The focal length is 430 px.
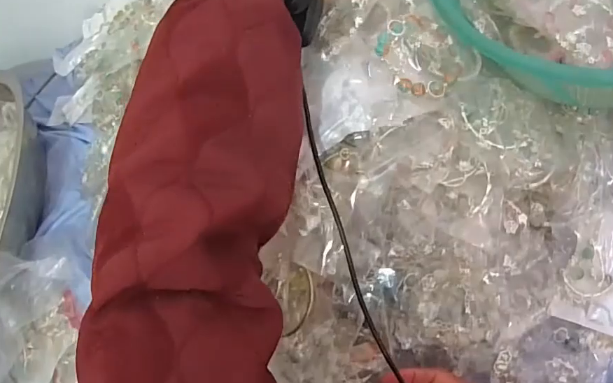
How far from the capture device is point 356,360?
321 mm

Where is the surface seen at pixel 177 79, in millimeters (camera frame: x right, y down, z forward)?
(-68, -58, 212)

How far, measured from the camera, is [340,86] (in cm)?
30.2

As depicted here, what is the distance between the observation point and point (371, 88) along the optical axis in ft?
0.963

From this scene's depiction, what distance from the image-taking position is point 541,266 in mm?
299

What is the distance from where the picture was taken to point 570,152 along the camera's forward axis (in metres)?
0.285

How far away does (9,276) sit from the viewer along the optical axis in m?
0.395

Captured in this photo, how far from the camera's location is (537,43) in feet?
0.996

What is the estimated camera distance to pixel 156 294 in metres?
0.181

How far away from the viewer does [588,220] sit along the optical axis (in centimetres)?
28.2
